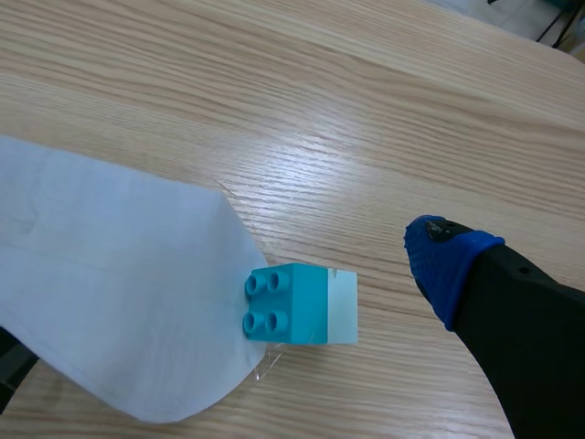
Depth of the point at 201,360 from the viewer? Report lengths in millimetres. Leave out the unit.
155
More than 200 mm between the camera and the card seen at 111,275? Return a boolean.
False
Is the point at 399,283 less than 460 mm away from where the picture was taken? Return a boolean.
True
